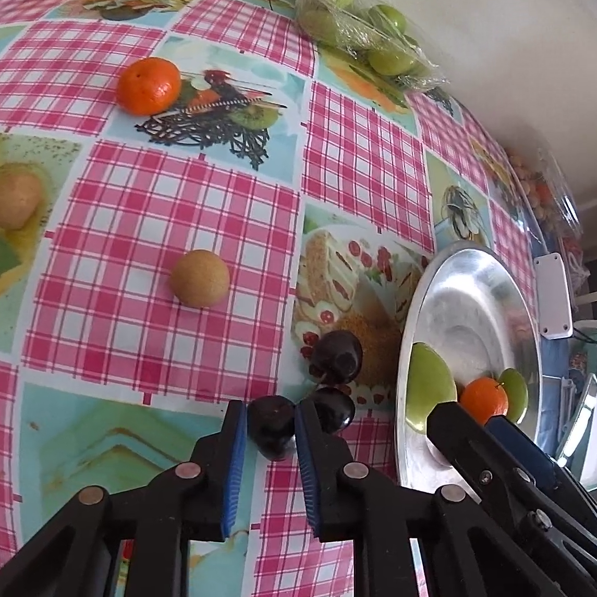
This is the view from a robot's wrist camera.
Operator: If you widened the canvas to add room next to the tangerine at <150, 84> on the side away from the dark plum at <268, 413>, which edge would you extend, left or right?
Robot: Left
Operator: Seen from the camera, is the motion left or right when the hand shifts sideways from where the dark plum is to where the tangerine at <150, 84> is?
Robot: Left
